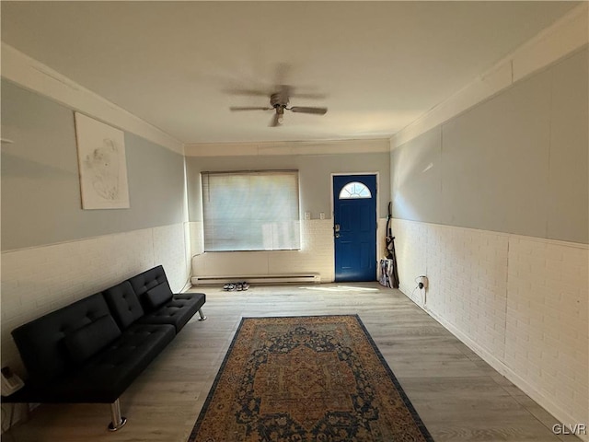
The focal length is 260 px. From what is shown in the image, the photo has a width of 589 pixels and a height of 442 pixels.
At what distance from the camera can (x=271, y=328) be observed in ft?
10.5

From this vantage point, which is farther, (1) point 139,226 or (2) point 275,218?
(2) point 275,218

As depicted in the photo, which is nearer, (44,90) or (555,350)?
(555,350)

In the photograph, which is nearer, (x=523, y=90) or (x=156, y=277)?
(x=523, y=90)

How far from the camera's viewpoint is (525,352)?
205 cm

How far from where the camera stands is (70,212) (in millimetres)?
2350

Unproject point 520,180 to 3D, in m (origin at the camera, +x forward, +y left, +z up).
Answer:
(2.06, -1.80, 0.33)

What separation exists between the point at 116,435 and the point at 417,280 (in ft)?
12.3

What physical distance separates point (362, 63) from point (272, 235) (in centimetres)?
336

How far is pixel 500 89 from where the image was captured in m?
2.21

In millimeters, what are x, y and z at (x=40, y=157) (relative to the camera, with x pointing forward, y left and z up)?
(2078, 2044, 506)

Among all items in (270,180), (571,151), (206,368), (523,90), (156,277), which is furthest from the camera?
(270,180)

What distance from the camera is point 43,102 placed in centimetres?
212

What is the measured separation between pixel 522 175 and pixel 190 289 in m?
4.98

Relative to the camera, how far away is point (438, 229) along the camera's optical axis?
10.6 ft

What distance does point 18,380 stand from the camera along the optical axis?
1.78 metres

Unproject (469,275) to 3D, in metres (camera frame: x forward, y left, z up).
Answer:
(2.66, -1.80, -0.56)

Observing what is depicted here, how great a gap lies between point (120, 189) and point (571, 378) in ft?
14.1

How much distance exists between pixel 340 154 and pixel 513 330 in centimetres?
364

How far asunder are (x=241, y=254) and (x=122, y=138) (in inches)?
107

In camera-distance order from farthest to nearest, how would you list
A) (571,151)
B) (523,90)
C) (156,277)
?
(156,277), (523,90), (571,151)

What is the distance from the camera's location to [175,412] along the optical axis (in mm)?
1938

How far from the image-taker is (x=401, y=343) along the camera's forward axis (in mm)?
2812
